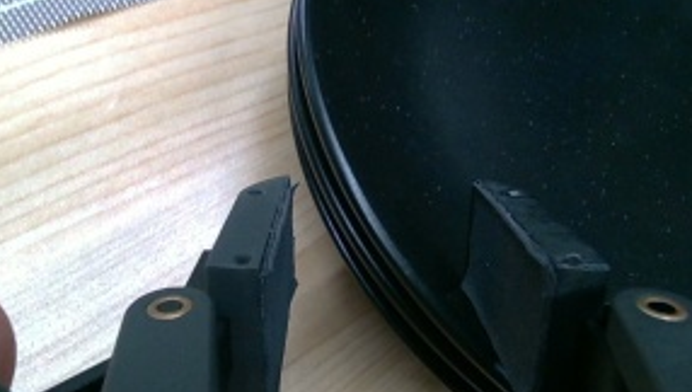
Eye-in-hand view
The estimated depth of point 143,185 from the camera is 142 millimeters.
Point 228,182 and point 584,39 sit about 146 millimeters from each other.
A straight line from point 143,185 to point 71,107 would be 32 millimeters long.
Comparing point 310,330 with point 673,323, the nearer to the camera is point 673,323.
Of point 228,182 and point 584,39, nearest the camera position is point 228,182.
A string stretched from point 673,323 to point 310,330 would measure 89 millimeters.
